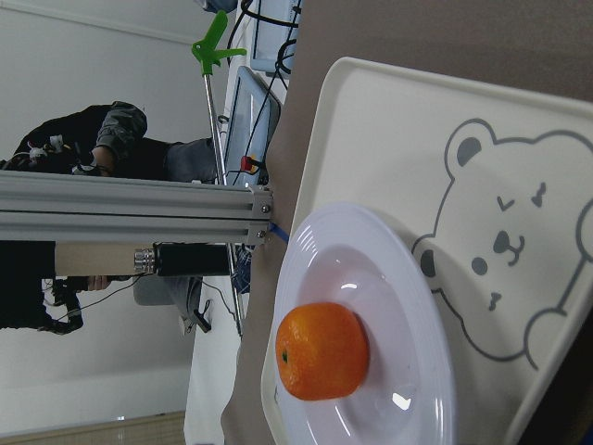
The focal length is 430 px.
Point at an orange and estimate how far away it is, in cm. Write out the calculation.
Location: (321, 345)
Edge pixels: (316, 304), (327, 397)
Size in pixels = √((327 − 316)² + (397 − 304)²) = 94 px
Physical size ≈ 6.5 cm
Distance = focal length × physical size ÷ size in pixels = 430 × 6.5 ÷ 94 = 29.7 cm
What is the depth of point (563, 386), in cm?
18.2
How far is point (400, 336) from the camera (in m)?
0.28
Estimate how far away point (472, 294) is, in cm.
22.7
